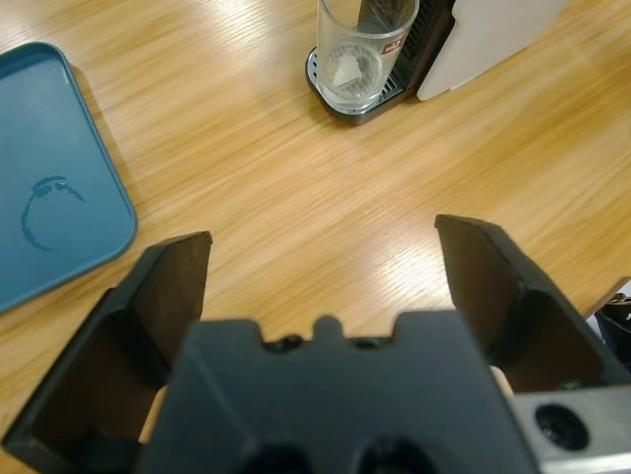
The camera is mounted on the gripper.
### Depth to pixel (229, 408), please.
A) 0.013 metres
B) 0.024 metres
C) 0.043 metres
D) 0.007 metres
C) 0.043 metres

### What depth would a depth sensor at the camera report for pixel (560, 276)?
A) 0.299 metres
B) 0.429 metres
A) 0.299 metres

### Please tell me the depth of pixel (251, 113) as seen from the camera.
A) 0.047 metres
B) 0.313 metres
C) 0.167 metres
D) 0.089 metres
B) 0.313 metres

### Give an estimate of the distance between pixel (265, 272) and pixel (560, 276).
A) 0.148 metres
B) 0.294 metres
B) 0.294 metres

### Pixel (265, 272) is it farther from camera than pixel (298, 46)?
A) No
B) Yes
A) No

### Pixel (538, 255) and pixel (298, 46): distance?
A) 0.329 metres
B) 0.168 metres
A) 0.329 metres

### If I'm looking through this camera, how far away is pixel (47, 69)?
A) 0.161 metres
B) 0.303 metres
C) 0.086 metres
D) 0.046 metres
B) 0.303 metres

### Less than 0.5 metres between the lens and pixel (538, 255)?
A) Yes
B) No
A) Yes

